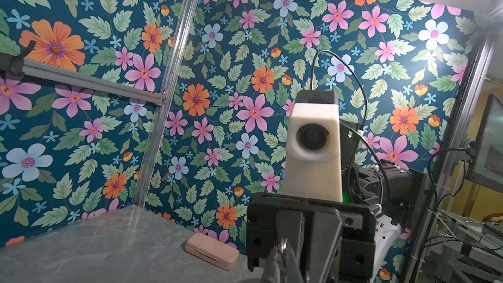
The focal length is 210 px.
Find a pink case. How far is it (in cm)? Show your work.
Position in the image: (205, 247)
Opposite edges: (188, 239), (235, 262)
Size in the image = √((235 − 188)² + (262 − 239)²) = 52 px
Physical size ≈ 16.6 cm
Depth = focal length × physical size ÷ size in the image = 210 × 16.6 ÷ 52 = 67.0 cm
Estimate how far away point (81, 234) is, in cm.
59.3
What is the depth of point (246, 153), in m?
0.80
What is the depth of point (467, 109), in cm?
64.4
